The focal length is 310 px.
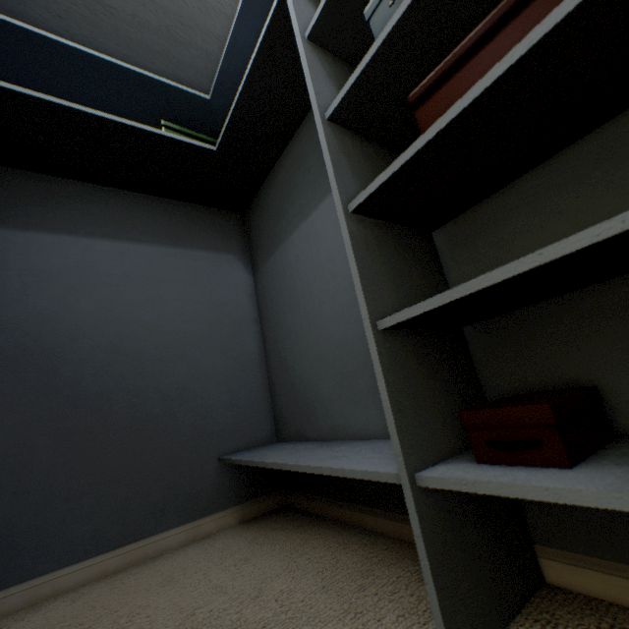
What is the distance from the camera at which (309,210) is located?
1.50 m

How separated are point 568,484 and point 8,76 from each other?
239cm

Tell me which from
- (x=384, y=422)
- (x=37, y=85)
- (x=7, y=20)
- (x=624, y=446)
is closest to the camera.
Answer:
(x=624, y=446)

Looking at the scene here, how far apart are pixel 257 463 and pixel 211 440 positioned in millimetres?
488

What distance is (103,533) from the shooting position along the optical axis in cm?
126

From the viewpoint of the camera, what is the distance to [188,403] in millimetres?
1579

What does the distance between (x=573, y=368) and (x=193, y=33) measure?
7.51 feet

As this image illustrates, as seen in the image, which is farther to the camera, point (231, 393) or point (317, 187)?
point (231, 393)

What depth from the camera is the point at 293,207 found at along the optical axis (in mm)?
1623

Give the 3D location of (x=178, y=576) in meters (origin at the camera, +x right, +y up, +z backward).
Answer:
(-0.47, -0.91, -1.09)

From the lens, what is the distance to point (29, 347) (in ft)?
4.33

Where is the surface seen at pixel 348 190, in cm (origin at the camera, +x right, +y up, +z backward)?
(9, 32, -80)

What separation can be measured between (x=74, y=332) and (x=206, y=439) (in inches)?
30.9

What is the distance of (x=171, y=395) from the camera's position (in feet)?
5.08

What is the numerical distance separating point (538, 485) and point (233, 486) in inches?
58.0

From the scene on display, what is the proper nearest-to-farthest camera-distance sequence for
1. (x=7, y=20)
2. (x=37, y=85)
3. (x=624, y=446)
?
(x=624, y=446), (x=7, y=20), (x=37, y=85)

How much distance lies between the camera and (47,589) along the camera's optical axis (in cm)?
113

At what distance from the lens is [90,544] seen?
4.02ft

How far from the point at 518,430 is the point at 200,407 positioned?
1.44m

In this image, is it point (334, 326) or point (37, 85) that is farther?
point (37, 85)

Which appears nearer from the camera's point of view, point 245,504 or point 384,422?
point 384,422

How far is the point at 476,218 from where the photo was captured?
0.85 metres

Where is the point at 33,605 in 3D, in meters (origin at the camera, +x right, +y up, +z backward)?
(-0.97, -1.00, -1.08)
